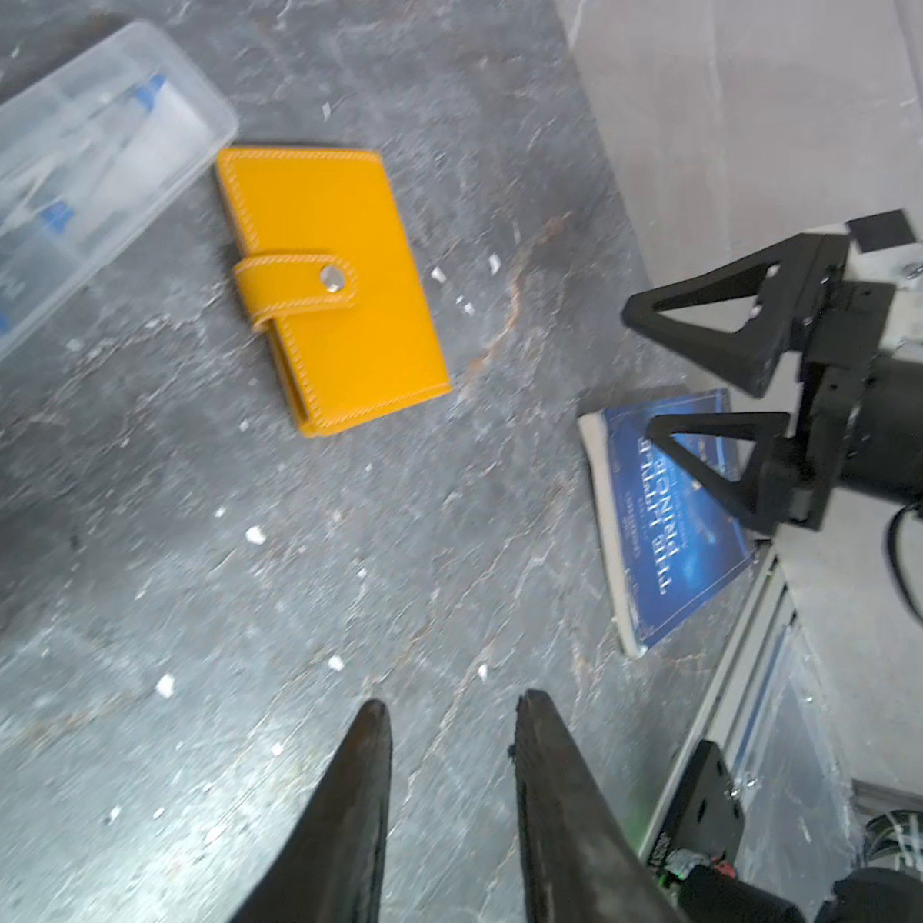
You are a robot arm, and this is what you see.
Give the yellow wallet's coordinates in the camera frame, in centimetres, with axes x right, y up, z backward.
(-5.0, 6.1, -20.2)
Relative to the point where the closed fingertips meet, find the position of the blue book along the camera axes x right, y up, z backward. Give the answer in centimetres.
(15.6, -2.0, -27.1)
